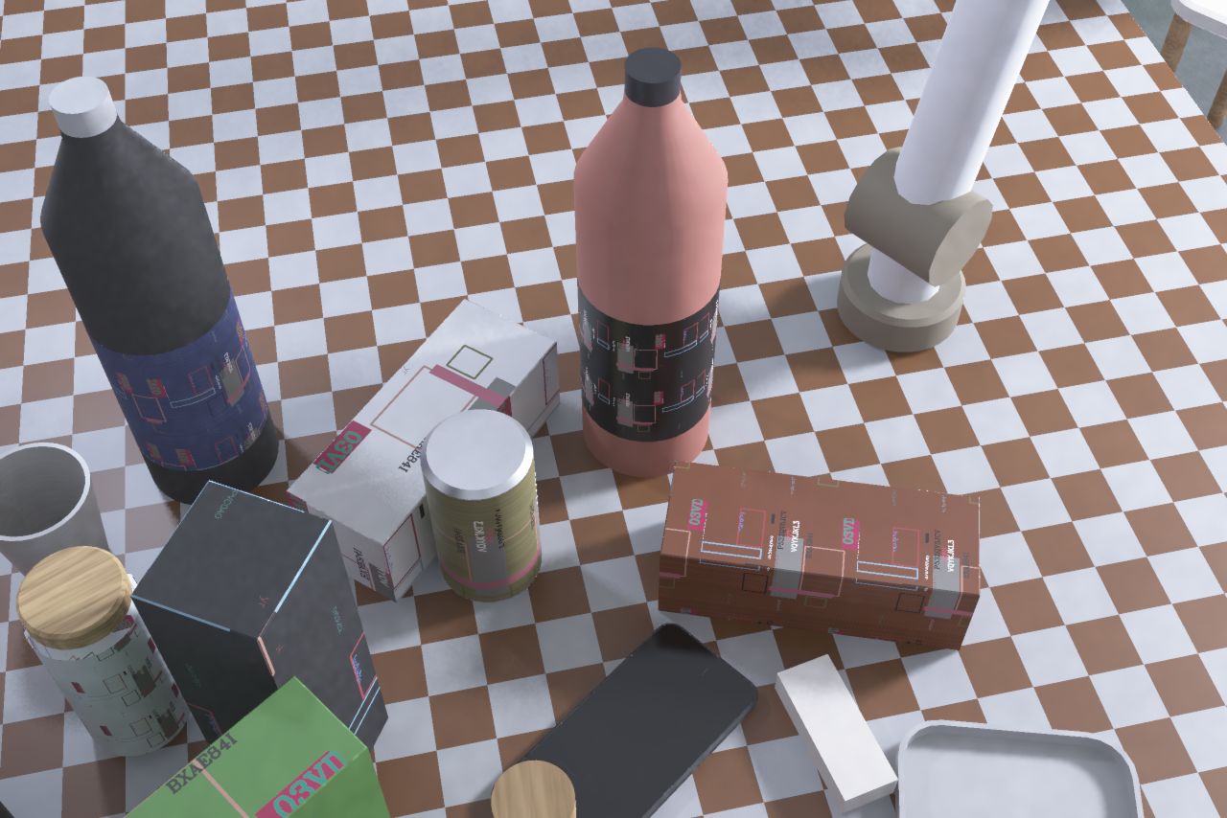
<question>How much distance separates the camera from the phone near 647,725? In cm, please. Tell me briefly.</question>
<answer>Looks like 84.1 cm.</answer>
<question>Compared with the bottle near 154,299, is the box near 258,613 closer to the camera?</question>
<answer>Yes</answer>
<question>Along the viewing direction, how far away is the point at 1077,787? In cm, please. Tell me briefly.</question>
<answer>Estimated at 82.1 cm.</answer>
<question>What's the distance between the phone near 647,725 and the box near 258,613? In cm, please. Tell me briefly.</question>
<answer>27.8 cm or so.</answer>
